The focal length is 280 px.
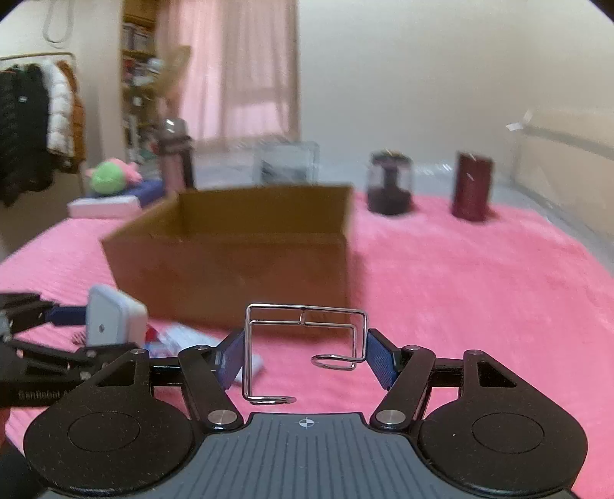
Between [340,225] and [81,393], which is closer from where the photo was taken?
[81,393]

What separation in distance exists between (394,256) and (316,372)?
0.303 metres

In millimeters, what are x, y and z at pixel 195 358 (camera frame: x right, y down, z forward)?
(-36, 35, 83)

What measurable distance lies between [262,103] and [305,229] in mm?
1991

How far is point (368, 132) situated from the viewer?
54.93 inches

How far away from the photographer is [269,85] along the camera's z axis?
6.645ft

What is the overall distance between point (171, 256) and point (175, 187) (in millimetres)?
667

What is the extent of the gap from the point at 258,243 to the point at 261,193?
0.743ft

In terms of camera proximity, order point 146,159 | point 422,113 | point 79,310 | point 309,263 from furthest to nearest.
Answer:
point 146,159
point 422,113
point 309,263
point 79,310

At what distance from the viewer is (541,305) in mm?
363

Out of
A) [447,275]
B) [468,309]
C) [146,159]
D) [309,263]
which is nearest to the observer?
[309,263]

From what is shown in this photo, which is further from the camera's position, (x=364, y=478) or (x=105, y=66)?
(x=105, y=66)

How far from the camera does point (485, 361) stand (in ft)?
0.243

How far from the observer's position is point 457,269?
1.563 feet

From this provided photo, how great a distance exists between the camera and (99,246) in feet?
2.009

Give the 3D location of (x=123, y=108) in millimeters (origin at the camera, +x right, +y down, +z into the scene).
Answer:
(-1451, -1144, 1740)

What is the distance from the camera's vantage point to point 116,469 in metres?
0.032

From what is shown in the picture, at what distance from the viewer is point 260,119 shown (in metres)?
2.157

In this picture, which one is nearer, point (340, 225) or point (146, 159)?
point (340, 225)

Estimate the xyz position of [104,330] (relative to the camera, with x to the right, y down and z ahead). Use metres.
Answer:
(-0.159, 0.061, 0.178)

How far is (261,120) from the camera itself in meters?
2.160

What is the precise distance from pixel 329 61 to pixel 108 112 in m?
1.629

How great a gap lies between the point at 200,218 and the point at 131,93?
185.8 centimetres
